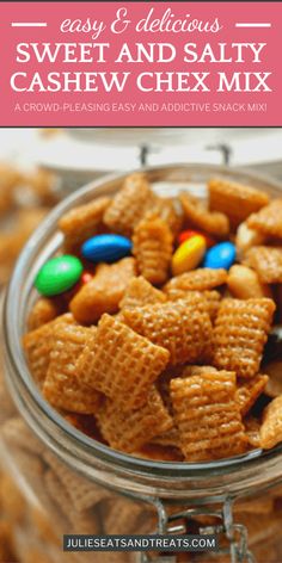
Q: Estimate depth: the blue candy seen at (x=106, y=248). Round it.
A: 28cm.
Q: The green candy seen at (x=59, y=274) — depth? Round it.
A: 27cm.
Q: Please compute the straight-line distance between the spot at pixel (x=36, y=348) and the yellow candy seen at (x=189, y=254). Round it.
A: 5cm.
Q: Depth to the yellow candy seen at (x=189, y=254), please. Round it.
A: 27cm.
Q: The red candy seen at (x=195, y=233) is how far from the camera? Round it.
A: 28cm.
